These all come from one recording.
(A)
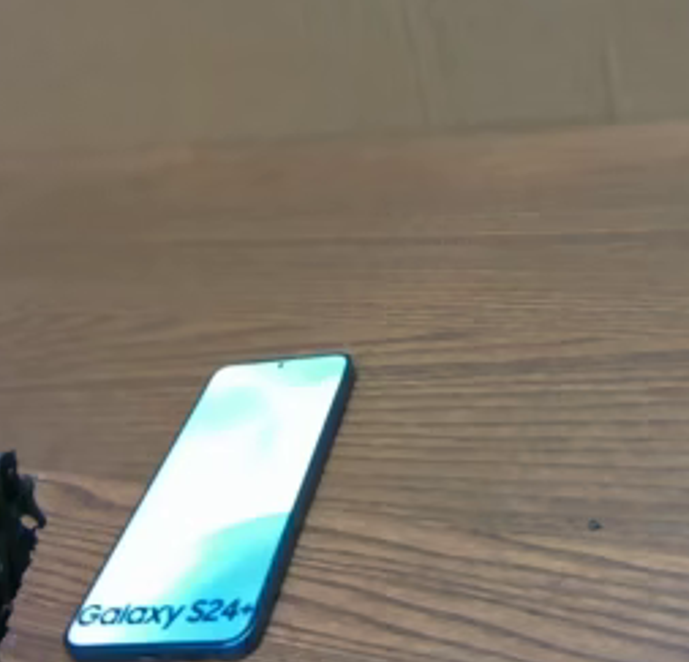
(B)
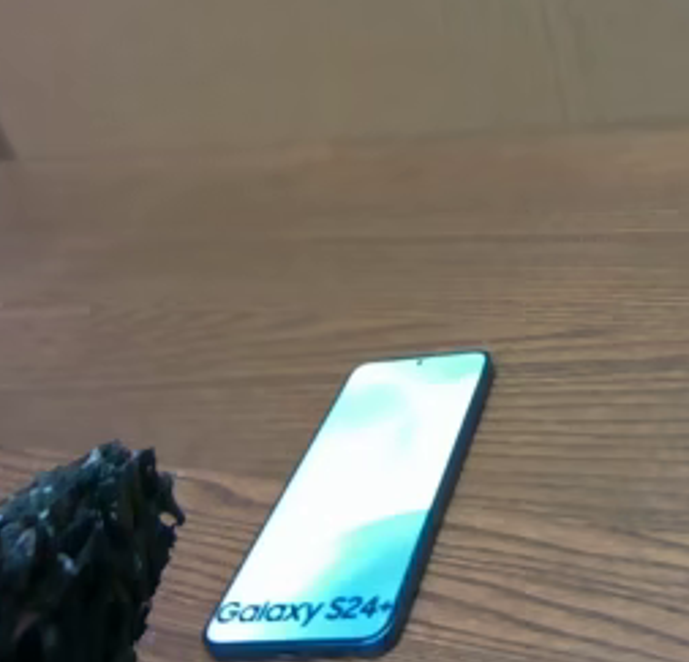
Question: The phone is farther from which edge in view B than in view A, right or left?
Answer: left

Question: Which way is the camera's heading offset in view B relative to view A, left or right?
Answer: left

